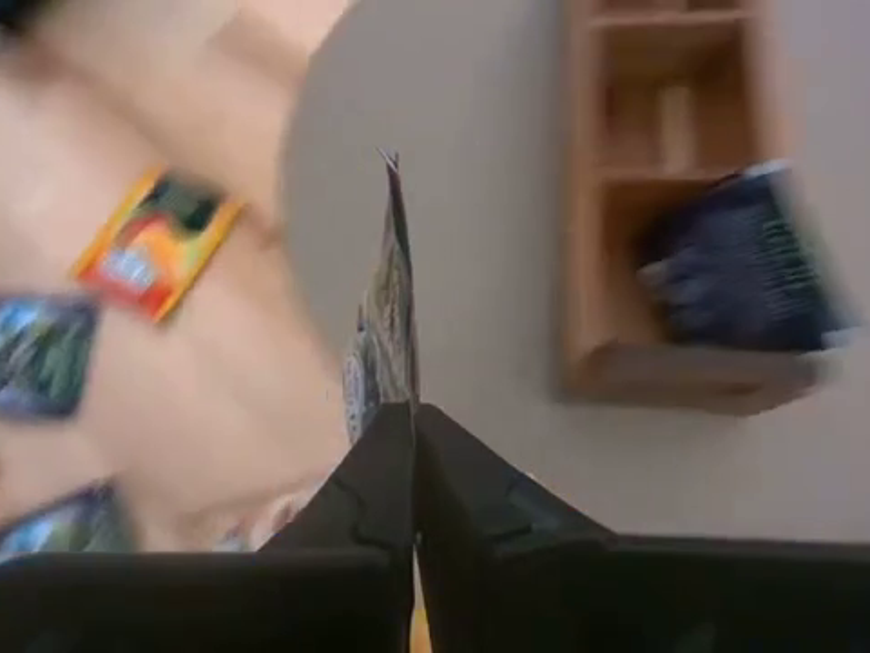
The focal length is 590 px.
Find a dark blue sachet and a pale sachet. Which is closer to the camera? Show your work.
Dark blue sachet: pixel (736, 254), depth ≈ 20.0 cm
Pale sachet: pixel (385, 311), depth ≈ 12.4 cm
Comparison: 12.4 < 20.0
Closer: pale sachet
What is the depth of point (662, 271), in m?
0.237
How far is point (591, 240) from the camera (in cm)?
22.2
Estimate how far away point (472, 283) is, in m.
0.276
